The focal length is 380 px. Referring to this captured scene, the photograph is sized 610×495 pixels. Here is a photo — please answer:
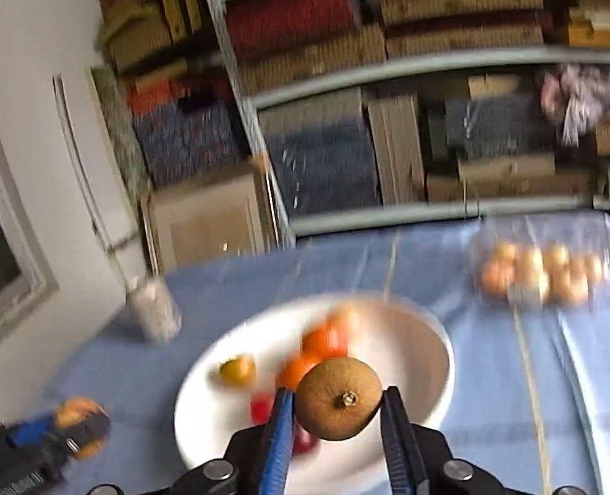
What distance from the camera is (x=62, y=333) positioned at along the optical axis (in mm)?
1241

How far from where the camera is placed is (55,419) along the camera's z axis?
20.9cm

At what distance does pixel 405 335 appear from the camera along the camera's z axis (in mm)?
355

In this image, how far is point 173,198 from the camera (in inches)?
60.74

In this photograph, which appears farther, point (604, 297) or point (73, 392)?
point (73, 392)

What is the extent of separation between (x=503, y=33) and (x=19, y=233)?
6.086ft

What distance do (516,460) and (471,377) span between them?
0.323 ft

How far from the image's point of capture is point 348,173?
1384 mm

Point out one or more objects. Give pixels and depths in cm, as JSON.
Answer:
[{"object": "small brown fruit", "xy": [338, 399], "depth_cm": 10.9}]

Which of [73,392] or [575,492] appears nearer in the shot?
[575,492]

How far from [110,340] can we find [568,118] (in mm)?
1296

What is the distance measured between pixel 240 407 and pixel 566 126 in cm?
116.7

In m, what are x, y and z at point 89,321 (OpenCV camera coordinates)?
(-0.904, 0.271, 1.379)

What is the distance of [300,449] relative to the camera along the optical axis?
0.251 m

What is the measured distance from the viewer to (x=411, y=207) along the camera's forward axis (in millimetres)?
1338

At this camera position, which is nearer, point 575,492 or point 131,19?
point 575,492

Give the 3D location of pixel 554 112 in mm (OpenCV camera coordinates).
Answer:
(768, -466, 964)

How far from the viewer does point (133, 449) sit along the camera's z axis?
331mm
